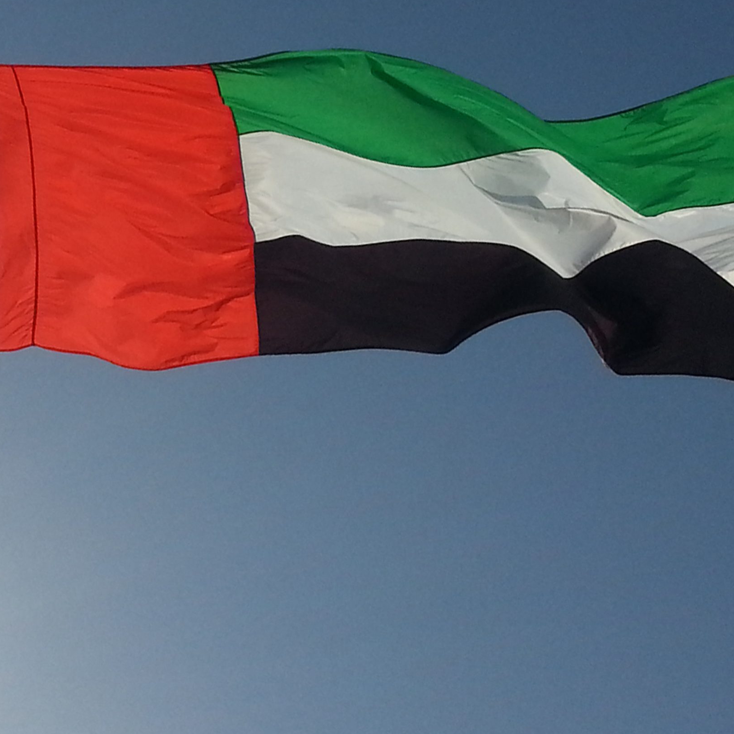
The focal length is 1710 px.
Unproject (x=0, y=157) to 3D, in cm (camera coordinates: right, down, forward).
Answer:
(-228, -130, 1072)

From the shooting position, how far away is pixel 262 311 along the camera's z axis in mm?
11133

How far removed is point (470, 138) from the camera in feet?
40.7

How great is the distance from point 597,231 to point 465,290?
1147mm

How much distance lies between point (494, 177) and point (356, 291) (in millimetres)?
1496

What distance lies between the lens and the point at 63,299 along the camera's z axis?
10.5 meters

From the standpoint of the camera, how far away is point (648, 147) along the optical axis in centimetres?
1286

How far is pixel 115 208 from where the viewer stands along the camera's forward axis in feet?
36.1

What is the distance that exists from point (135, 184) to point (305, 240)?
1.22 metres

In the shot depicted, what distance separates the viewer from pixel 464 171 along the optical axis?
40.4ft

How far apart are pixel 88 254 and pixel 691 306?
426cm

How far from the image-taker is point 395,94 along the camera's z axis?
12490mm

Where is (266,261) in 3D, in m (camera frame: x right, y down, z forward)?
(-0.66, -0.69, 11.35)

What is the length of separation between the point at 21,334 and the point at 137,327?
798mm

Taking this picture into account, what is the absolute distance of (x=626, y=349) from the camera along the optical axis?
1188 centimetres

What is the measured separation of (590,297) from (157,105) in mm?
3255

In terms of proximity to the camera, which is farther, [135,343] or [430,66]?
[430,66]

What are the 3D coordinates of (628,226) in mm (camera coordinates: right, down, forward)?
(1864, -999, 12208)

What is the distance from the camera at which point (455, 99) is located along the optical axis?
12.5 metres
